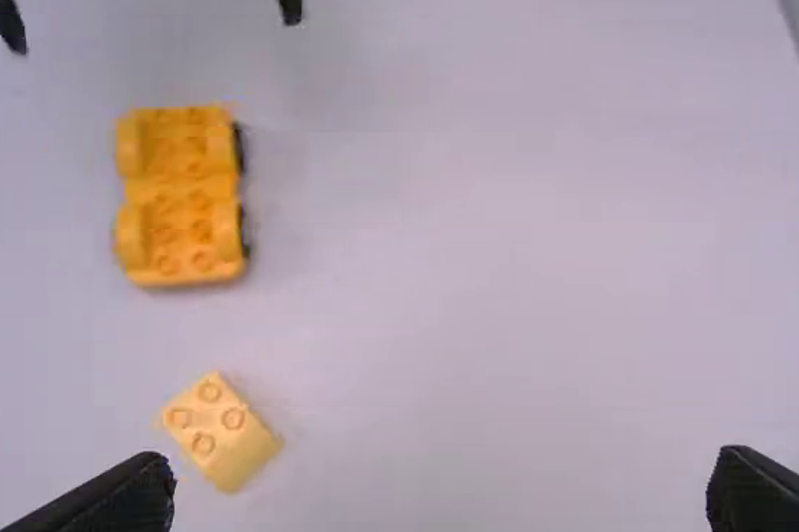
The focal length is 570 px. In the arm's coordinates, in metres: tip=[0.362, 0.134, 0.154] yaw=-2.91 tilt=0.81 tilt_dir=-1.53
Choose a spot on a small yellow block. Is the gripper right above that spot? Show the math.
Small yellow block: pixel (211, 420)
Going straight down, the gripper lands at: (369, 475)
Offset right in the image ≈ -0.073 m
Offset up in the image ≈ 0.023 m
Image right, in the arm's axes = (cos(yaw), sin(yaw)) = (cos(-2.91), sin(-2.91)) = (-0.973, -0.230)
Image up, in the arm's axes = (-sin(yaw), cos(yaw)) = (0.230, -0.973)
Move = offset right * image right + offset up * image up = -0.073 * (-0.973, -0.230) + 0.023 * (0.230, -0.973) = (0.076, -0.006) m
New position = tip + move = (0.362, 0.134) + (0.076, -0.006) = (0.438, 0.128) m
Distance to move = sqrt(0.076^2 + (-0.006)^2) = 0.076 m
Lined up (within 0.02 m)? 0.076 >= 0.02, so no
